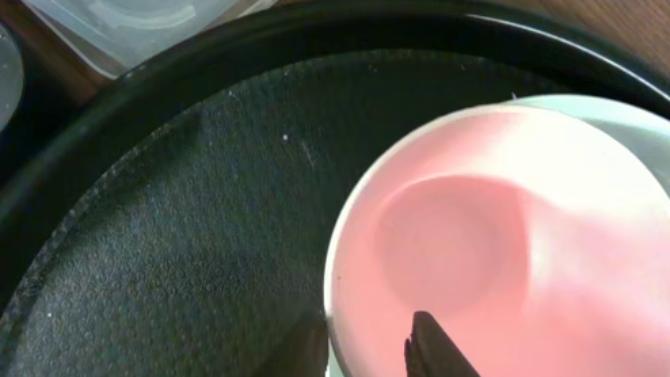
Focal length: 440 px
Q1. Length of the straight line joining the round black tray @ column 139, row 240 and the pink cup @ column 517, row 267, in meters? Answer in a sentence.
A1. The direct distance between the round black tray @ column 139, row 240 and the pink cup @ column 517, row 267 works out to 0.144 m.

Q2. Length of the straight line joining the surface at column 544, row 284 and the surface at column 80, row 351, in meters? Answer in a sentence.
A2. The direct distance between the surface at column 544, row 284 and the surface at column 80, row 351 works out to 0.172 m.

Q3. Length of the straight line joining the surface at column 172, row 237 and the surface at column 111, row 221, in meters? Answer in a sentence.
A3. The direct distance between the surface at column 172, row 237 and the surface at column 111, row 221 works out to 0.024 m.

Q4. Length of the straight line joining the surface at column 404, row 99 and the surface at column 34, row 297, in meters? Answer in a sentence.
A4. The direct distance between the surface at column 404, row 99 and the surface at column 34, row 297 works out to 0.162 m.

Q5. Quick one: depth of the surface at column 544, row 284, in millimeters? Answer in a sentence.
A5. The surface at column 544, row 284 sits 153 mm from the camera.

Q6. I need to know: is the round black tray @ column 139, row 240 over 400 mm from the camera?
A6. No.

